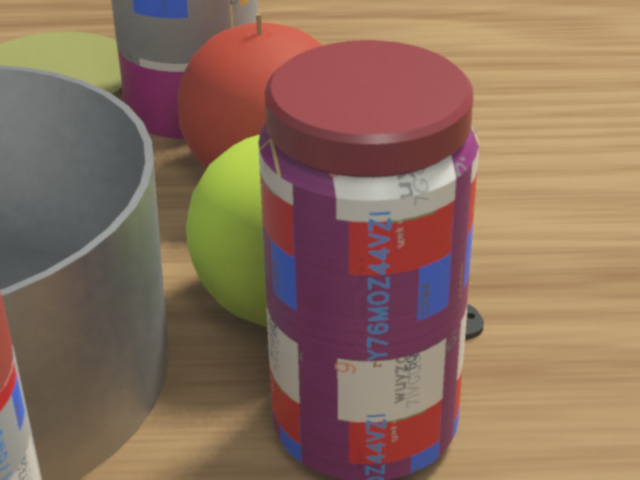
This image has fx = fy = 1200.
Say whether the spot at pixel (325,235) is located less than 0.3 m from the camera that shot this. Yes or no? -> No
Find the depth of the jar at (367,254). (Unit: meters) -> About 0.371 m from the camera.
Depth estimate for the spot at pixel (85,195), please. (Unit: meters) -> Around 0.522 m.
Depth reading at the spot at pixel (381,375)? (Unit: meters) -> It's 0.401 m away.
